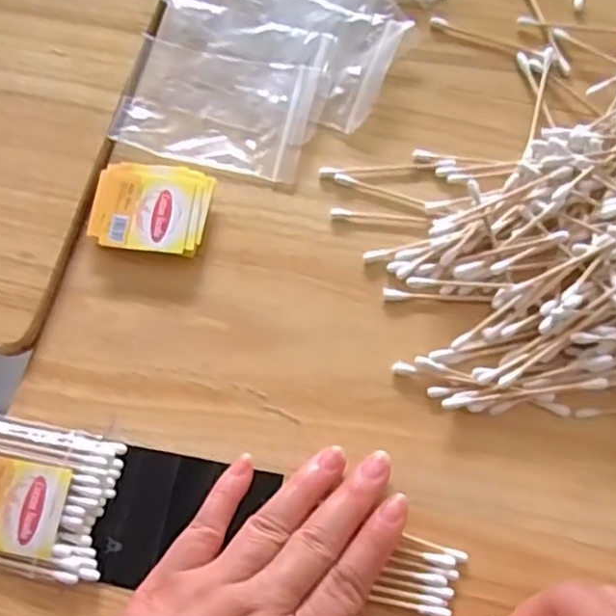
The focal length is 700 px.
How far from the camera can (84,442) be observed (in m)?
0.311

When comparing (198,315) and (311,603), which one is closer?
(311,603)

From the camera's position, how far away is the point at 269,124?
378 millimetres

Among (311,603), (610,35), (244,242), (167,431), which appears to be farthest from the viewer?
(610,35)

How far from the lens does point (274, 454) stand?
31.6 centimetres

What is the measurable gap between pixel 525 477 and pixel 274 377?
122 millimetres

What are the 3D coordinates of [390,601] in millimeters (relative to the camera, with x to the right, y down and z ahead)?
(35, 123, 292)

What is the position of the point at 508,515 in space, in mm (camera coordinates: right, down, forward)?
(88, 91, 310)

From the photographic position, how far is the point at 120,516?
0.304m

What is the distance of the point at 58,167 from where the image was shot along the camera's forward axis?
1.187ft

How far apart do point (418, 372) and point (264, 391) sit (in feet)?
0.239

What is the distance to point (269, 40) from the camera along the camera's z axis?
0.392 meters

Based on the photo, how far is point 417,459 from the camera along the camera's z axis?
320mm

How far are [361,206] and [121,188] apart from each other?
12.3 cm

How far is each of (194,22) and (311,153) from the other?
0.351 ft

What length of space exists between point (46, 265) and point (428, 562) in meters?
0.227

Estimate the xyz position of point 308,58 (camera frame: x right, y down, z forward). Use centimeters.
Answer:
(0.0, -13.6, 38.6)

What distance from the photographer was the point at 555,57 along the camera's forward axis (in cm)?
39.6

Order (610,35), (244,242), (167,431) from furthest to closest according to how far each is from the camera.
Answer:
(610,35)
(244,242)
(167,431)

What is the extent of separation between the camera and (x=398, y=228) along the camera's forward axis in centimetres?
35.7

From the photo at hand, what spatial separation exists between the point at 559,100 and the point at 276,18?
0.532 ft
